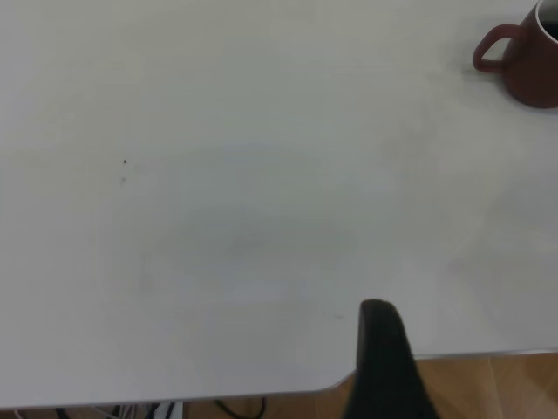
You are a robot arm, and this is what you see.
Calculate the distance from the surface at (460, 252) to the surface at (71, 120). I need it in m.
about 0.414 metres
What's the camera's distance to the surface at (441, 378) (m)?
about 1.471 metres
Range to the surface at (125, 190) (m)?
about 0.527 metres
